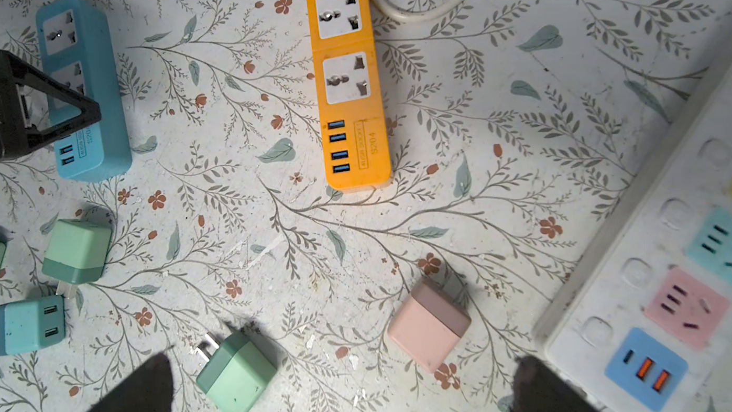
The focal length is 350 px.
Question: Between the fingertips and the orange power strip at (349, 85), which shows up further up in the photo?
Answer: the orange power strip at (349, 85)

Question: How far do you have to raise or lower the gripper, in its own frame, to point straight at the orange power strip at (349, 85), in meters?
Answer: 0.023 m up

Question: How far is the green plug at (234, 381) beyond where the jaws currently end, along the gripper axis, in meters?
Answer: around 0.108 m

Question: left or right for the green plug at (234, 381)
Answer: left

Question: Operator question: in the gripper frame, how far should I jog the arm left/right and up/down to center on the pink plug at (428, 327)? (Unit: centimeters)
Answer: 5.9 cm to the right, 10.8 cm down

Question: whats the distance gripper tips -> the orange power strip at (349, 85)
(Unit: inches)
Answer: around 8.1 in

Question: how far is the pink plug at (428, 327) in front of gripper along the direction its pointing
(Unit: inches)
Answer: around 4.2 in

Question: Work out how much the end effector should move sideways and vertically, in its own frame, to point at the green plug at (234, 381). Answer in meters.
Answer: 0.079 m to the left, 0.159 m down

